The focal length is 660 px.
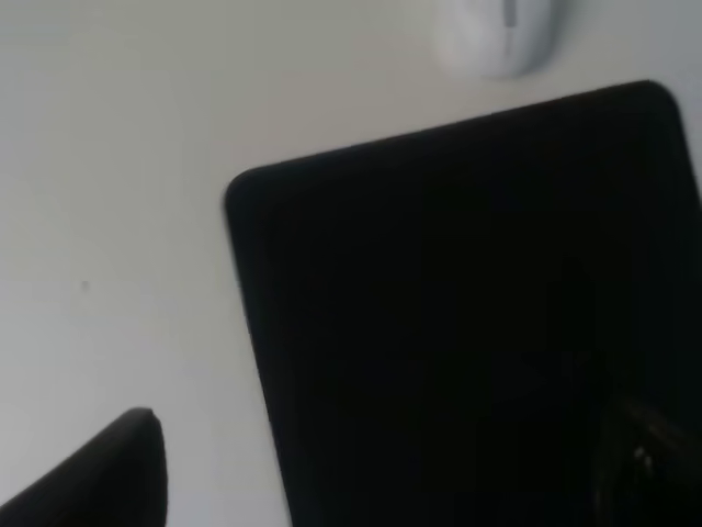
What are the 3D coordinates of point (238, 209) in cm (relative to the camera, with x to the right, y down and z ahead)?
(-5.7, -2.8, 32.0)

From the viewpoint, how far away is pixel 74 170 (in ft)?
1.046

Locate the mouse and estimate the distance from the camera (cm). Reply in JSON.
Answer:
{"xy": [504, 33], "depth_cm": 34.5}

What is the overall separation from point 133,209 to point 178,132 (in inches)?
1.70

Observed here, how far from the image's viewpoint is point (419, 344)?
1.062 feet

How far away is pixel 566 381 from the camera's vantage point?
13.05 inches

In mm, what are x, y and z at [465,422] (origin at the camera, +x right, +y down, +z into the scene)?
(53, 75, 324)

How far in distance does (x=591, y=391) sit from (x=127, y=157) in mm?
254

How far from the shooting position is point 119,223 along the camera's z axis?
318 millimetres

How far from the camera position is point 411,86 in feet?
1.109

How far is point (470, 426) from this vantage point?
0.324 metres

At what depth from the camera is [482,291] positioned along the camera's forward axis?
0.331 meters

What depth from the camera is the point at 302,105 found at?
1.088 ft

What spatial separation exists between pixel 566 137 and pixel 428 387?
0.145 m

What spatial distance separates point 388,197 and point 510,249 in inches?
2.63
